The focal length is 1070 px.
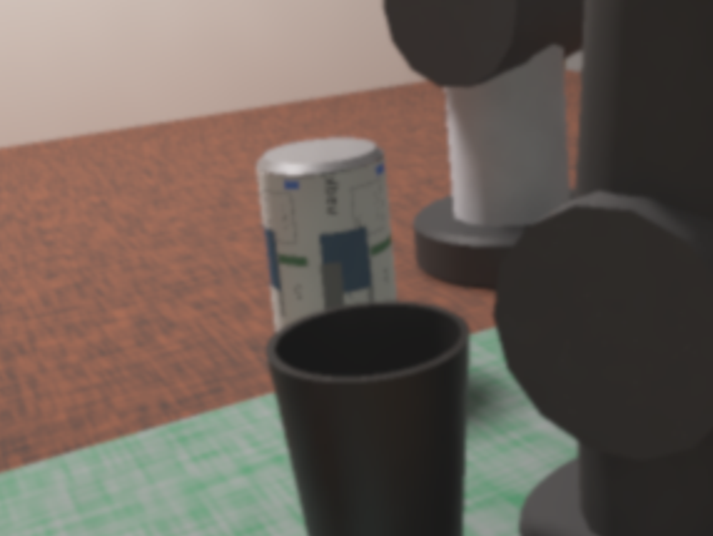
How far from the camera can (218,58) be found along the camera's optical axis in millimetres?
1401

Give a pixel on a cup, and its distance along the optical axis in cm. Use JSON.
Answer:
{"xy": [380, 464], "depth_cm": 33.7}

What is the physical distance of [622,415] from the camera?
0.317 m

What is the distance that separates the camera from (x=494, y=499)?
45.1 centimetres

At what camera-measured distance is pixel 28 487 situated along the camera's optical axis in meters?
0.505

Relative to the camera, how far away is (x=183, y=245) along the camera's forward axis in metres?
0.850

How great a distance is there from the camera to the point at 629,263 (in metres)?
0.299

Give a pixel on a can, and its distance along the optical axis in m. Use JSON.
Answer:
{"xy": [325, 225], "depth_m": 0.533}

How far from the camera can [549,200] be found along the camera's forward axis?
0.697 metres

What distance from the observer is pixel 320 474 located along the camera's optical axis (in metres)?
0.346

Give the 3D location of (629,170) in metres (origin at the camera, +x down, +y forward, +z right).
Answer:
(-0.028, 0.304, 0.079)
